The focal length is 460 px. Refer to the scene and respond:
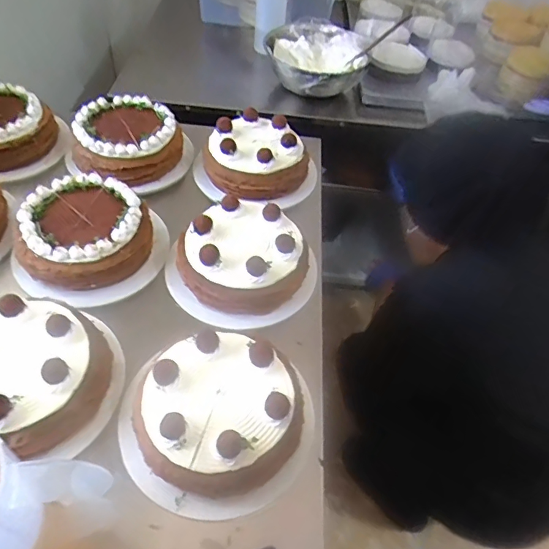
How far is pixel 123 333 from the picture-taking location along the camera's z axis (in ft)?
2.236

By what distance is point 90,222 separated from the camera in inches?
24.98

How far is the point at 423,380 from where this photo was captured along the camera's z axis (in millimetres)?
854

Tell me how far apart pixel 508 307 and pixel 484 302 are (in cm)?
5.6

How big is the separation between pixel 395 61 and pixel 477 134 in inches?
13.67

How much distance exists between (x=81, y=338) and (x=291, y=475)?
27.3 centimetres

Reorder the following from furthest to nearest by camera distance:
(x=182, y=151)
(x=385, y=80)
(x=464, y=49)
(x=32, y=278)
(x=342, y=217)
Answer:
(x=342, y=217) → (x=464, y=49) → (x=385, y=80) → (x=182, y=151) → (x=32, y=278)

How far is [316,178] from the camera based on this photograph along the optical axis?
0.810 meters

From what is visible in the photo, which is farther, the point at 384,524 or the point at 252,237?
the point at 384,524

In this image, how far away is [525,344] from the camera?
1.232 m

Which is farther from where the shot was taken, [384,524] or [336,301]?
[336,301]

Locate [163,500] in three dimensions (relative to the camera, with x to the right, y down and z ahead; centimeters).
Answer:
(-11.1, 22.6, 46.5)

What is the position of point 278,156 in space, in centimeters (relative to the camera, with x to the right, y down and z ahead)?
(0.6, -18.8, 74.2)

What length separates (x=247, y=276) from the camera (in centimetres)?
60.0

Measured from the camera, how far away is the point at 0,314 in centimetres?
51.5

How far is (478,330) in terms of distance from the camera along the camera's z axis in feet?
4.070

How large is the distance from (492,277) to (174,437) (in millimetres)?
903

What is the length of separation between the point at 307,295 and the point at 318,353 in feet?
0.275

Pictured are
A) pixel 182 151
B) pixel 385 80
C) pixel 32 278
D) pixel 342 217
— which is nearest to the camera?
pixel 32 278

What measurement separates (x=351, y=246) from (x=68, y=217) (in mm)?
1000

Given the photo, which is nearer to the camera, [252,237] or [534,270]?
[252,237]

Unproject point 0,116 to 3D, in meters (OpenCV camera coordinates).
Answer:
(-0.449, -0.258, 0.761)

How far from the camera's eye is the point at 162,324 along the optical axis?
68.2 cm
